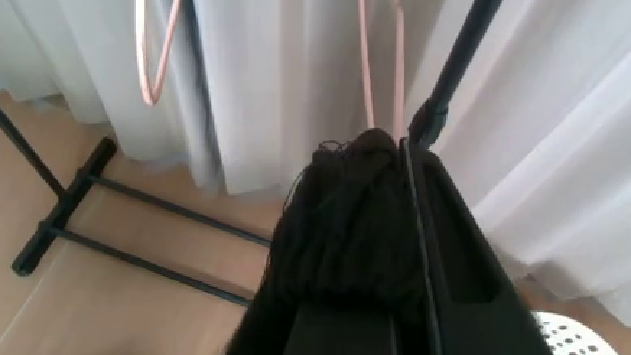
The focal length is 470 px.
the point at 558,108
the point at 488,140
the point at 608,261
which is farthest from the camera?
the point at 608,261

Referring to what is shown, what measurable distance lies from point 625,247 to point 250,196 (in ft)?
3.071

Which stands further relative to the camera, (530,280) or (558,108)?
(530,280)

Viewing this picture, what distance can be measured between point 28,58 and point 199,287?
713 millimetres

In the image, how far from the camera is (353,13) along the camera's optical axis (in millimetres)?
709

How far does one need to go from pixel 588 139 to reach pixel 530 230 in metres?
0.311

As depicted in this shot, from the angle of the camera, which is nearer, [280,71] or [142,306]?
[280,71]

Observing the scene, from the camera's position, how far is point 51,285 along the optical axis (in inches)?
47.24

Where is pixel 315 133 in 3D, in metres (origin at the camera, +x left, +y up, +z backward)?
(-0.004, 0.088, -0.945)

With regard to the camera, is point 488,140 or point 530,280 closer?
point 488,140

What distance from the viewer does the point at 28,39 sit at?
1.154 meters

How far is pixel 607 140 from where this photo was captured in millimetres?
715

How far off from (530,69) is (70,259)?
3.777ft

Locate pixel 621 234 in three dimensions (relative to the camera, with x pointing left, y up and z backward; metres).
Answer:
(-0.620, -0.116, -0.892)

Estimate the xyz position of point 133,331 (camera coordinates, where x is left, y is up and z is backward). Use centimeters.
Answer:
(43.1, -36.9, -116.0)

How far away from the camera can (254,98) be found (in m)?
0.959

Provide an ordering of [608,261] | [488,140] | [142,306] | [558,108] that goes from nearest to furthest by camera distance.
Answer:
1. [558,108]
2. [488,140]
3. [608,261]
4. [142,306]

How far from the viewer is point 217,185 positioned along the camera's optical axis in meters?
1.344

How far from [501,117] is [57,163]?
1186 mm

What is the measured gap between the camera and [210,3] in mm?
729

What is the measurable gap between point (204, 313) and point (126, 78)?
586 millimetres

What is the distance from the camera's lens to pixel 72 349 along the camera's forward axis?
3.715ft

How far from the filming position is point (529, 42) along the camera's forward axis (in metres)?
0.643
